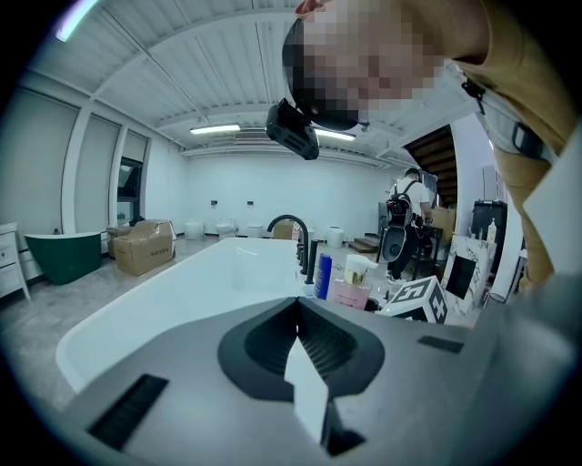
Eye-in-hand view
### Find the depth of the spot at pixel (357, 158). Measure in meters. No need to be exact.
3.3 meters.

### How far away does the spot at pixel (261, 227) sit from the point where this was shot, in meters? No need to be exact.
3.3 meters.

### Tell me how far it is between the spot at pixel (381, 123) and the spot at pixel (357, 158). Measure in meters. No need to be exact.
1.2 meters.

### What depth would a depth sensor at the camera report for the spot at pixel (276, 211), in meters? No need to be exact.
3.7 meters.

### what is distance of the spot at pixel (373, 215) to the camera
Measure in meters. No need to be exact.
3.9 meters.

